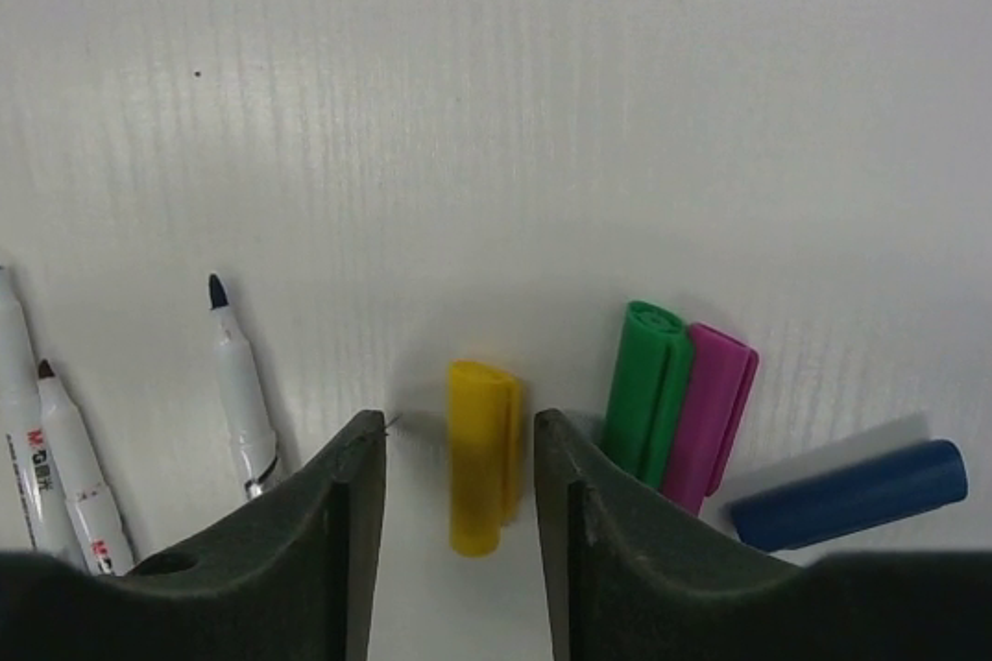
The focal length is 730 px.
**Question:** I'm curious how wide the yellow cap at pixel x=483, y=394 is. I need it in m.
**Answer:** roughly 0.014 m

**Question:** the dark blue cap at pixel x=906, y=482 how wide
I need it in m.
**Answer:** roughly 0.012 m

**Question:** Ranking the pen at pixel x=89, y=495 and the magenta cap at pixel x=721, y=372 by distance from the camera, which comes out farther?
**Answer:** the pen

